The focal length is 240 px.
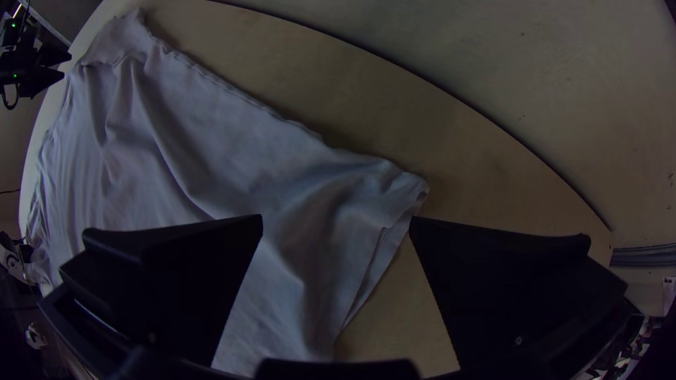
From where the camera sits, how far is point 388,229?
17.4 centimetres

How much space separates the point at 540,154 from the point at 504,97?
8.0 cm

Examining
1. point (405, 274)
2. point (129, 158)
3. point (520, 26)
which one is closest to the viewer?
point (520, 26)

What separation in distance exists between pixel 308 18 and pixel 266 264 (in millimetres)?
235

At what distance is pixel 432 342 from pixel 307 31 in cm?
31.1

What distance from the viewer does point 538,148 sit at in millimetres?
187

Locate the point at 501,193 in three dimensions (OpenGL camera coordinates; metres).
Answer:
(0.146, -0.029, -0.178)

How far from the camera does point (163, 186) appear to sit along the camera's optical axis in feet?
0.597

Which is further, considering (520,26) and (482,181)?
(482,181)

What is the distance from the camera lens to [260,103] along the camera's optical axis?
19.4 centimetres

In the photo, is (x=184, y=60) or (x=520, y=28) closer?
(x=520, y=28)

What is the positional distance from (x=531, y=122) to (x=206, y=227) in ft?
0.860

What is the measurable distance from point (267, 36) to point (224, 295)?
0.738 feet

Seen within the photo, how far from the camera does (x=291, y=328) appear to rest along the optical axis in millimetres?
156

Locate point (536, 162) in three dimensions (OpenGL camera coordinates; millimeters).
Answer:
(201, -2, -183)

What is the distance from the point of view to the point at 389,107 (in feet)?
0.636

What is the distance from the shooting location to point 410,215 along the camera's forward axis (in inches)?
6.93

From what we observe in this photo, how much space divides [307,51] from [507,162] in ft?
0.695

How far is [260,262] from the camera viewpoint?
6.68 inches

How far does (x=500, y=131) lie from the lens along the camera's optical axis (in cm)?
18.9

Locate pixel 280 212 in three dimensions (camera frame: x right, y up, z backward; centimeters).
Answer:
(-4.1, -3.8, -17.1)

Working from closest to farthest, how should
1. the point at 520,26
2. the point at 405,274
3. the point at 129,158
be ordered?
1. the point at 520,26
2. the point at 405,274
3. the point at 129,158

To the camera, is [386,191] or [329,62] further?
[329,62]
